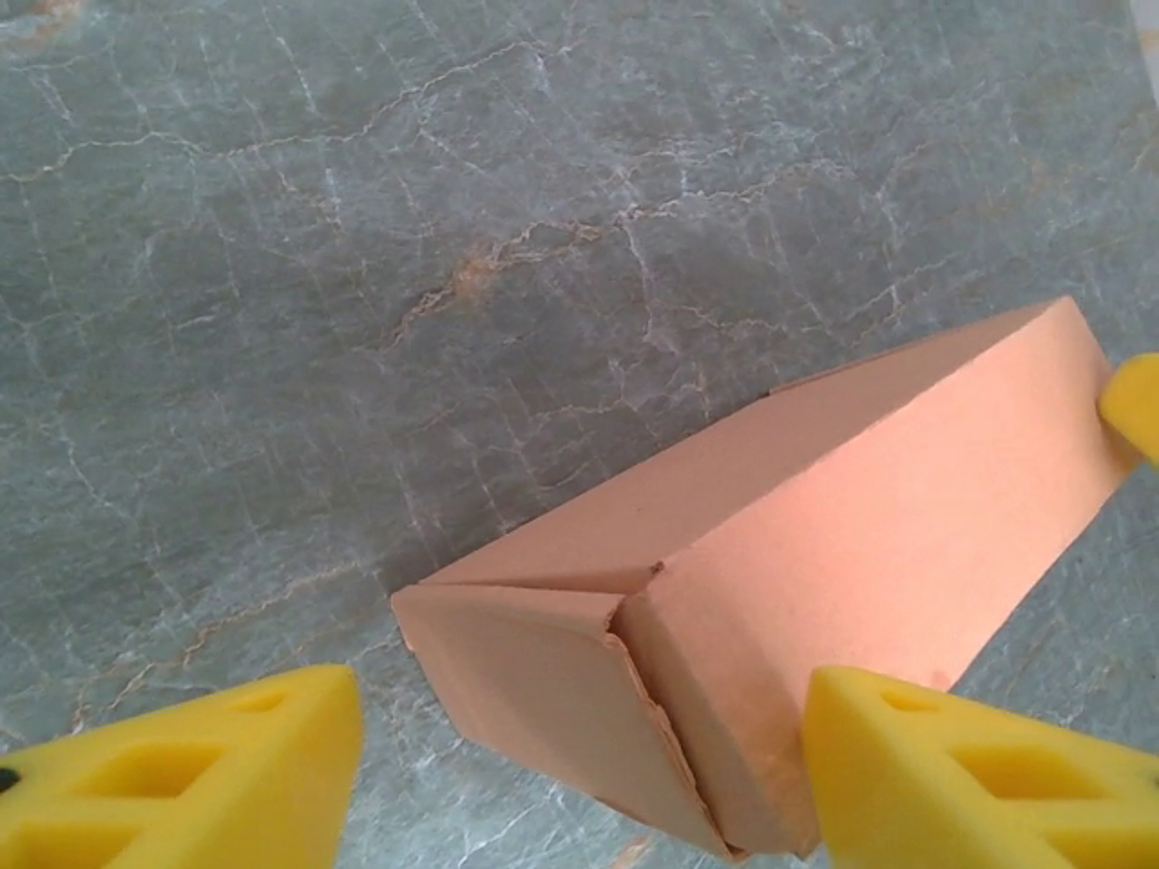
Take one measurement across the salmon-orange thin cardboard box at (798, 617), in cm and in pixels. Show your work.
Actual span ≈ 15.0 cm
Edges: (523, 764), (1116, 448)
Span in the image = √((1116 - 523)² + (764 - 448)²) = 672 px
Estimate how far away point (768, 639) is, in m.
0.101
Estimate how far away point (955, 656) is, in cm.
11.6
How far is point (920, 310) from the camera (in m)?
0.315
